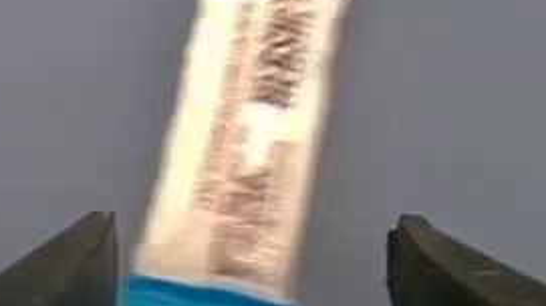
Query: Which object lies further away from the lens, the blue-and-white bar at (252, 123) or the point at (399, 85)? Answer in JSON.
Result: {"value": "point at (399, 85)"}
Query: In this picture, how far from the camera is the point at (115, 192), in metres? Answer in JSON.
Result: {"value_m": 0.132}
Query: Need depth of the point at (172, 19) from the camera. (in metres) Answer in JSON.
Result: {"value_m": 0.146}
Query: What's the depth of the point at (198, 129) in this frame, in metres? Answer in JSON.
Result: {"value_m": 0.126}
Query: I need to know: is the point at (466, 266) nearer the camera than the point at (317, 188) is? Answer in JSON.
Result: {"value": true}
Query: Find the distance between the point at (391, 176) and the camera. (in metres) Answer in JSON.
Result: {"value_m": 0.141}
